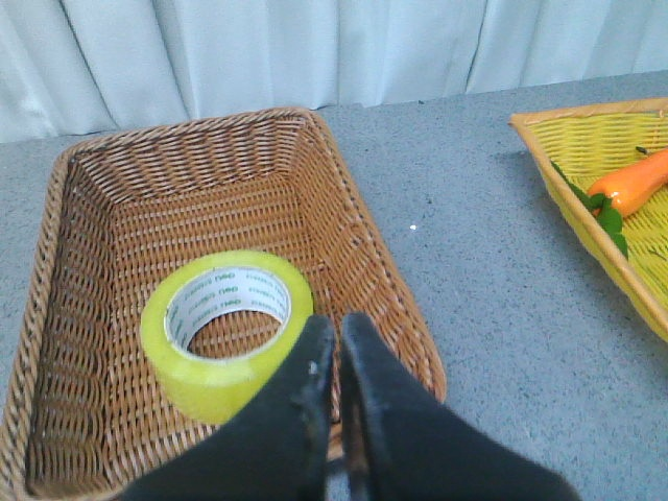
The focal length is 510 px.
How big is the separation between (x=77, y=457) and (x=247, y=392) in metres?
0.105

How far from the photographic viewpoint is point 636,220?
47.4 centimetres

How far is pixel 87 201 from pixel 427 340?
319 millimetres

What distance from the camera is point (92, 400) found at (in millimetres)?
337

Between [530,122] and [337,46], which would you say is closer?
[530,122]

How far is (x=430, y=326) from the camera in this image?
0.402 m

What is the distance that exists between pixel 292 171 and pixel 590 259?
11.09 inches

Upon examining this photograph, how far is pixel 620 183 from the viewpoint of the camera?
0.452m

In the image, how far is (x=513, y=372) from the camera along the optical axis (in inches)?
14.74

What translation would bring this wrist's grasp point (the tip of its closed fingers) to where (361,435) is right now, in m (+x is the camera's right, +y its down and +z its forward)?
(0.004, -0.005, -0.047)

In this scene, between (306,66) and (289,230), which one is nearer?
(289,230)

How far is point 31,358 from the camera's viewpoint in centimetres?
30.7

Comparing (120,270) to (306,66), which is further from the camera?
(306,66)

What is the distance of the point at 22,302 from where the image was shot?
42.1cm

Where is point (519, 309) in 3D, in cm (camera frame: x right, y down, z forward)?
(14.7, 6.4, 41.3)

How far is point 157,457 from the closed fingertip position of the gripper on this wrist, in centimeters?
25.3

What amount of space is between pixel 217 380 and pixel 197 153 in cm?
26.0

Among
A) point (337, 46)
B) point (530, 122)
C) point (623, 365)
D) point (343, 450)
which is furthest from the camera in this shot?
point (337, 46)

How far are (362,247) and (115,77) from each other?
34.9cm

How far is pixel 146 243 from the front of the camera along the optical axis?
17.77 inches

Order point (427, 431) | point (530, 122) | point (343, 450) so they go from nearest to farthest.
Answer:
point (427, 431) < point (343, 450) < point (530, 122)

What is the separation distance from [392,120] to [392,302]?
33.1 centimetres

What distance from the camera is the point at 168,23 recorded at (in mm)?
530

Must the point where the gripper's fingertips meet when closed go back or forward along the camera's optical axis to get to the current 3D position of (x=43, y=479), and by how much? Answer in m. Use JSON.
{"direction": "forward", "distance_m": 0.152}

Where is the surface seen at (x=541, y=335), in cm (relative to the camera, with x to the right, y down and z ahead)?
(15.8, 8.1, 39.5)

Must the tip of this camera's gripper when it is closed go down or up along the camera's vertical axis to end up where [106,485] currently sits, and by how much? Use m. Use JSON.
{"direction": "down", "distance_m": 0.116}

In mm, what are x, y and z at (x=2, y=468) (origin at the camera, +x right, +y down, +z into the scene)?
(-167, 120, 261)
